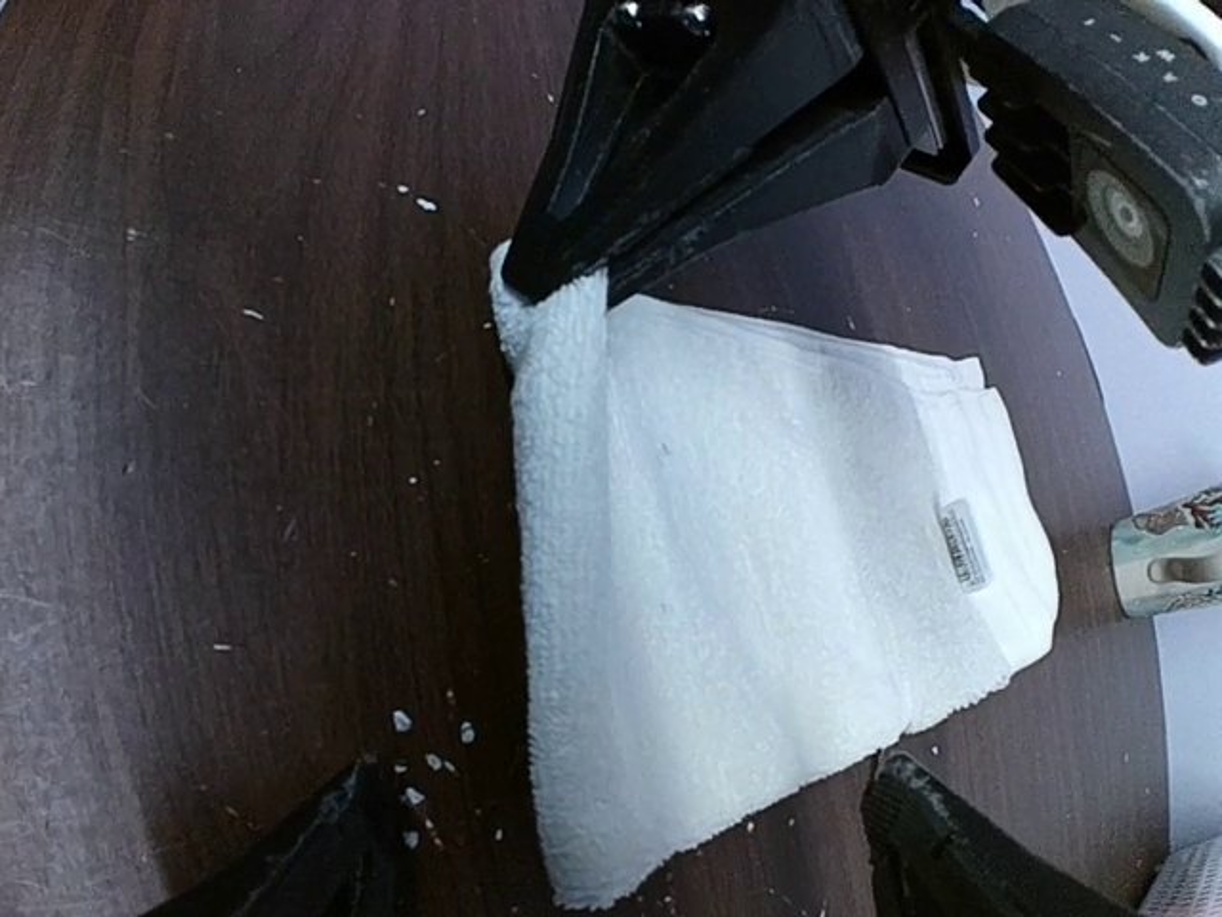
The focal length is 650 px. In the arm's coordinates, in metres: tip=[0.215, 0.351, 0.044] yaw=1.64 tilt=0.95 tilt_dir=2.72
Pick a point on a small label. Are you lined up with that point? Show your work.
Small label: at (969, 545)
Going straight down, the gripper lands at: (584, 791)
Offset right in the picture ≈ 0.160 m
Offset up in the picture ≈ 0.064 m
Picture right, in the arm's axes = (cos(yaw), sin(yaw)) = (cos(1.64), sin(1.64)) = (-0.069, 0.998)
Picture up, in the arm's axes = (-sin(yaw), cos(yaw)) = (-0.998, -0.069)
Move = offset right * picture right + offset up * picture up = 0.160 * (-0.069, 0.998) + 0.064 * (-0.998, -0.069) = (-0.075, 0.155) m
Target = tip + move = (0.215, 0.351) + (-0.075, 0.155) = (0.140, 0.506) m
Length of the move = sqrt((-0.075)^2 + 0.155^2) = 0.172 m
Lined up (within 0.02 m)? 0.172 >= 0.02, so no
